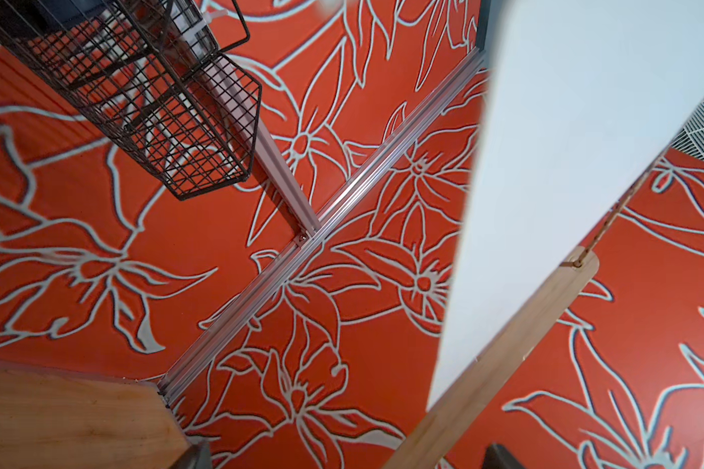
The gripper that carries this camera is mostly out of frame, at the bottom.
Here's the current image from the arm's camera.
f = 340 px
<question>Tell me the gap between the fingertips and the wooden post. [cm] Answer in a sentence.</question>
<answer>It measures 19.4 cm.</answer>
